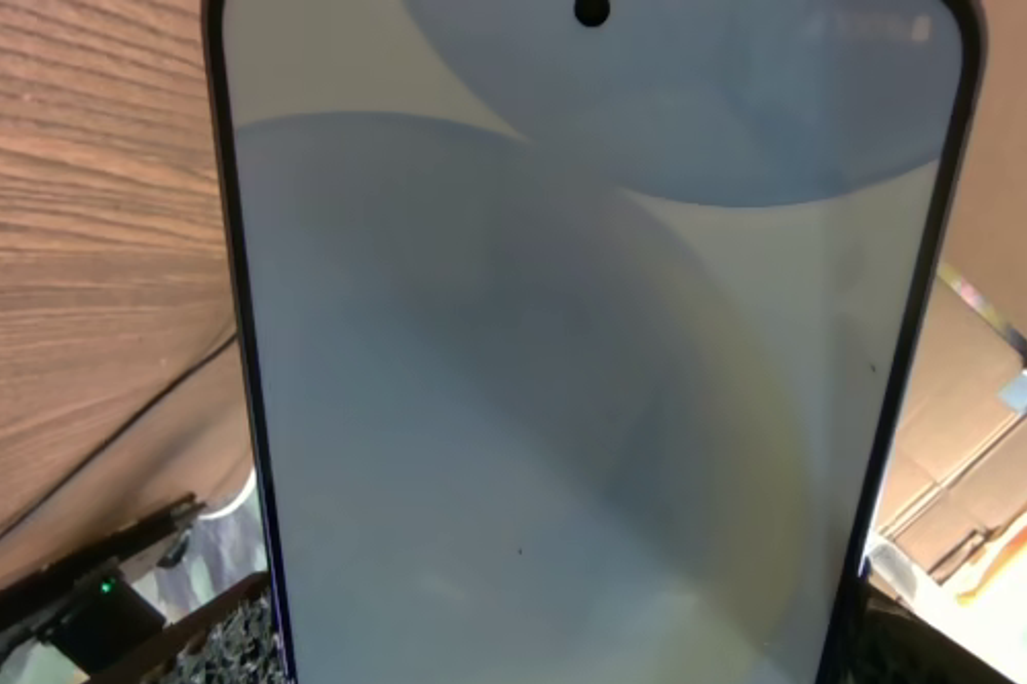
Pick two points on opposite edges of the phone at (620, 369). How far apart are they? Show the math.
Real size ≈ 7.5 cm
Endpoints: (245, 369), (908, 369)
Apparent size = 908 - 245 = 663 px
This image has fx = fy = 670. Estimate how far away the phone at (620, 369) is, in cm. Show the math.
Distance from the camera = focal length · real size / apparent size = 670 · 7.5 / 663 = 7.6 cm
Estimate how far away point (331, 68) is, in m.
0.065
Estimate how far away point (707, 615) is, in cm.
8.6
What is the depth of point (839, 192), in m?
0.067
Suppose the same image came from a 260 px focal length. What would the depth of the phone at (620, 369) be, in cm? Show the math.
Distance from the camera = focal length · real size / apparent size = 260 · 7.5 / 663 = 2.9 cm
